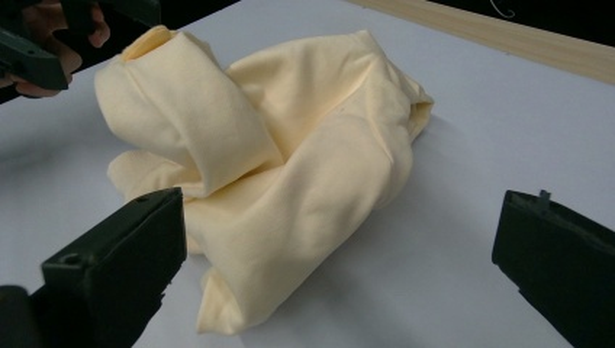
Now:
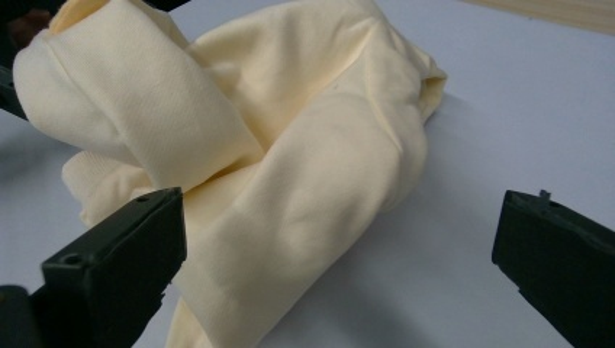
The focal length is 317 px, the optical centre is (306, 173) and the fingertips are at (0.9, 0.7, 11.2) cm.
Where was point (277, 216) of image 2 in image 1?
[295, 208]
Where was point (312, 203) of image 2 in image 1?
[323, 199]
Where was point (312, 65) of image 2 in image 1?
[323, 90]
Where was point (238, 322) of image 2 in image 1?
[261, 290]
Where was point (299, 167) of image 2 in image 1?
[313, 171]
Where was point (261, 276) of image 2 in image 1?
[281, 254]
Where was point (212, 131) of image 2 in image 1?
[247, 140]
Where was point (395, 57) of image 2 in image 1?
[390, 87]
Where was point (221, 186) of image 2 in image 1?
[250, 183]
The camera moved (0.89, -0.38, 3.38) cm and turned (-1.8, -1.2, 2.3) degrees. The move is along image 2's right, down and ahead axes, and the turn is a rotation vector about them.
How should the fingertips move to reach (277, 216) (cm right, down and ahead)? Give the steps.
Same point in image 1: (295, 208)
Lens distortion: small
With the camera's turn undone = (295, 208) rotated by (1.8, 1.2, -2.3) degrees = (303, 198)
Parallax in x = 303 − 277 = 26 px
Pixels from centre = 303 − 306 = -3 px
Depth = (focal length × move right − pixels from centre × move ahead) / parallax = (317 × 0.89 − (-3) × 3.38) / 26 = (282.13 − (-10.14)) / 26 = 292.27 / 26 = 11.2 cm
Right of the camera = (x − centre x) × depth / focal length = (277 − 306) × 11.2 / 317 = -1.0 cm
Down from the camera = (y − centre y) × depth / focal length = (216 − 173) × 11.2 / 317 = 1.5 cm
Offset = (right, down, depth) − fingertips = (-1.0, 1.5, 11.2) − (0.9, 0.7, 11.2) = (-1.9, 0.8, 0.0) cm
If I closed now, would that point be between the fingertips? yes
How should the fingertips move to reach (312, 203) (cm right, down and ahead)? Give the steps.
Same point in image 1: (323, 199)
Lens distortion: small
With the camera's turn undone = (323, 199) rotated by (1.8, 1.2, -2.3) degrees = (330, 188)
Parallax in x = 330 − 312 = 18 px
Pixels from centre = 330 − 306 = 24 px
Depth = (focal length × move right − pixels from centre × move ahead) / parallax = (317 × 0.89 − 24 × 3.38) / 18 = (282.13 − 81.12) / 18 = 201.01 / 18 = 11.2 cm
Right of the camera = (x − centre x) × depth / focal length = (312 − 306) × 11.2 / 317 = 0.2 cm
Down from the camera = (y − centre y) × depth / focal length = (203 − 173) × 11.2 / 317 = 1.1 cm
Offset = (right, down, depth) − fingertips = (0.2, 1.1, 11.2) − (0.9, 0.7, 11.2) = (-0.7, 0.4, 0.0) cm
If I closed now, would that point be between the fingertips? yes
